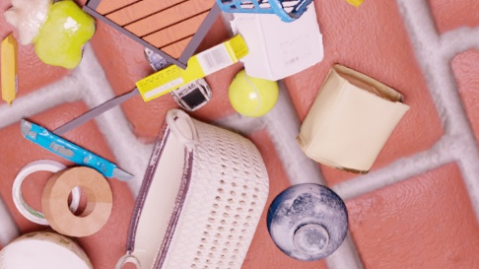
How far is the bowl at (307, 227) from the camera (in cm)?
124.4
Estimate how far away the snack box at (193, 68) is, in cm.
112.9
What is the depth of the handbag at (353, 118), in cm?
118.4
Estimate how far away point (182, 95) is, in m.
1.17
